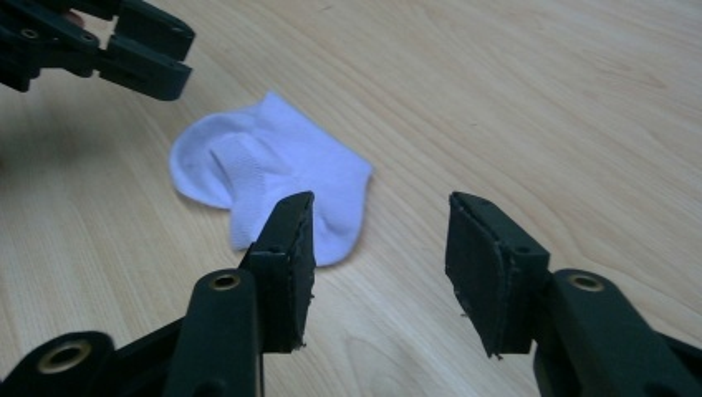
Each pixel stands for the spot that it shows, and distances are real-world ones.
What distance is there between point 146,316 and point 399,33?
27.0 cm

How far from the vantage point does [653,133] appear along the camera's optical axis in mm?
226

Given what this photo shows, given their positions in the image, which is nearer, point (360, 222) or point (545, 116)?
point (360, 222)

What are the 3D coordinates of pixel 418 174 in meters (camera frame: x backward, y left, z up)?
(-0.215, -0.040, 0.014)

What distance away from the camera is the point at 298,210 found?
9.1 cm

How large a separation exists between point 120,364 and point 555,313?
0.075m

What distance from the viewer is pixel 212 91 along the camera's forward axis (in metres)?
0.266

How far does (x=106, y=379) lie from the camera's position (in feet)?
0.177

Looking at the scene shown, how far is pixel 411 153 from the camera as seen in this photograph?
0.736 ft

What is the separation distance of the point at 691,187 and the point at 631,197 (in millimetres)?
36

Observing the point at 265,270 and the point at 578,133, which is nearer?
the point at 265,270

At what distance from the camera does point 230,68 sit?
282 mm

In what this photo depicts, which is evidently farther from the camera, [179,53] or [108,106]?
[108,106]

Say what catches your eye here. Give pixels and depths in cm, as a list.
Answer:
- sock (274, 176): 21.2 cm

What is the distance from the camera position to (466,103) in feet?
0.815

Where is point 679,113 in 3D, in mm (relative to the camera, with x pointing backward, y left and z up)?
(-235, -216, 56)

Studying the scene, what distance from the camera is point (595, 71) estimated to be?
26.3cm

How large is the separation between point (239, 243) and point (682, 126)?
0.927 ft
